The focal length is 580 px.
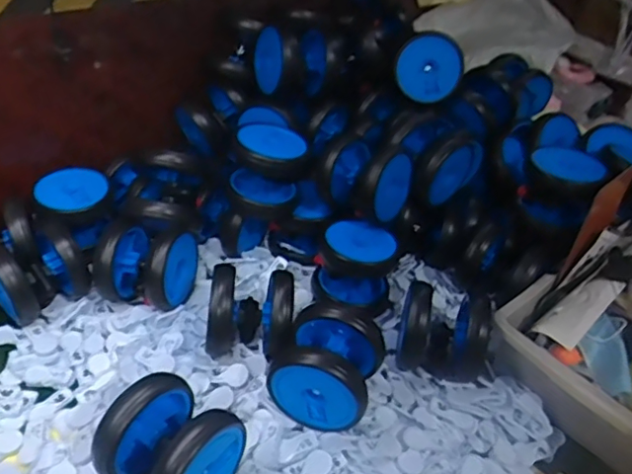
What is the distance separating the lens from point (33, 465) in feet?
2.347

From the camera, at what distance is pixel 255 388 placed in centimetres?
81.6

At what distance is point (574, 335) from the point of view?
34.29 inches

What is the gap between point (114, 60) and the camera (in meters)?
1.032

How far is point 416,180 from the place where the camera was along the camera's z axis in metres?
1.008

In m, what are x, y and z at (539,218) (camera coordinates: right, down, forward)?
(0.386, -0.031, 0.993)

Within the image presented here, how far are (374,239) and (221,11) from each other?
0.551 m

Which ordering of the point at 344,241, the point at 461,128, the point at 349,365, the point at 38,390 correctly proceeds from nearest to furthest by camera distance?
the point at 349,365, the point at 38,390, the point at 344,241, the point at 461,128

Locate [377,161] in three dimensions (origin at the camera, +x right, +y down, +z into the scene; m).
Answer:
(0.103, -0.126, 0.960)

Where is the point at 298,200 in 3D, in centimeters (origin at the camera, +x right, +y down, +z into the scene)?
(-3.1, -6.5, 103.4)

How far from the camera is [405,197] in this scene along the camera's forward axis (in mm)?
1015

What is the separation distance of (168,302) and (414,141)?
0.529 metres

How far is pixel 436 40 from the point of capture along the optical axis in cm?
106.3

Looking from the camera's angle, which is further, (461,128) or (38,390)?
(461,128)

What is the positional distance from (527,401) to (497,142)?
1.616 feet

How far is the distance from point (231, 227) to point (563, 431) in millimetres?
621

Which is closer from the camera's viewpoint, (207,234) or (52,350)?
(52,350)

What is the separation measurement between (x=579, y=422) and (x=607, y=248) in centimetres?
31.1

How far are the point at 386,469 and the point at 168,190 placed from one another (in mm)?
558

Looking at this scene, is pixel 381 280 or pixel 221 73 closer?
pixel 381 280

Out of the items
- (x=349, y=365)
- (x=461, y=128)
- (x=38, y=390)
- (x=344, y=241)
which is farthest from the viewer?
(x=461, y=128)

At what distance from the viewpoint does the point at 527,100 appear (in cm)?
130.5

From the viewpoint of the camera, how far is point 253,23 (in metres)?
1.096
